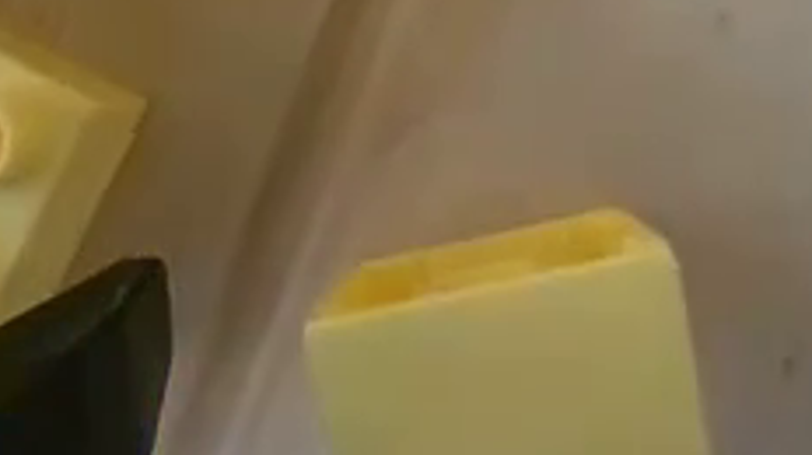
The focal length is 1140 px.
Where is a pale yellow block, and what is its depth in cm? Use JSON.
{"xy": [509, 379], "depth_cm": 9.5}
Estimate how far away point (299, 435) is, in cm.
12.8
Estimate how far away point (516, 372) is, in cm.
9.5
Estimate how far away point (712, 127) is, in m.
0.126
